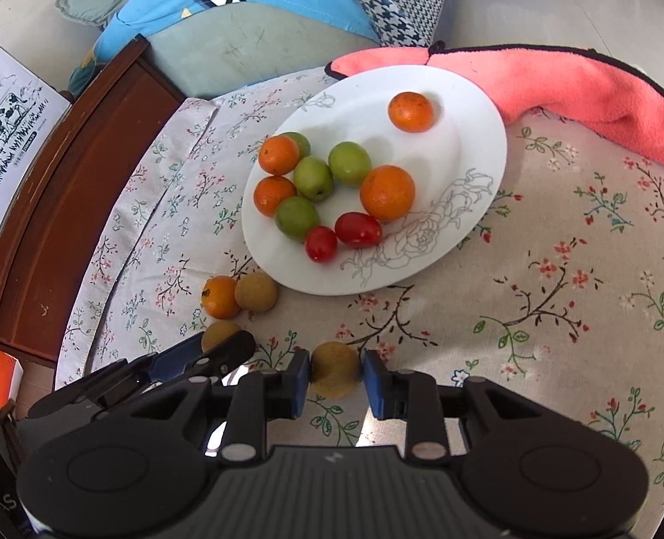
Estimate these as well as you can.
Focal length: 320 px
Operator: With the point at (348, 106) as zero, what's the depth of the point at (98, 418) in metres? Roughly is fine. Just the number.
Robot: -0.14
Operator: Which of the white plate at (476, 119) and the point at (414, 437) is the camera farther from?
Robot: white plate at (476, 119)
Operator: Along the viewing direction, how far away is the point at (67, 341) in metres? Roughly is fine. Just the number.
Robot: 0.30
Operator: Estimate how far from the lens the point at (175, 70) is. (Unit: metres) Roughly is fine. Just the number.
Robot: 0.39
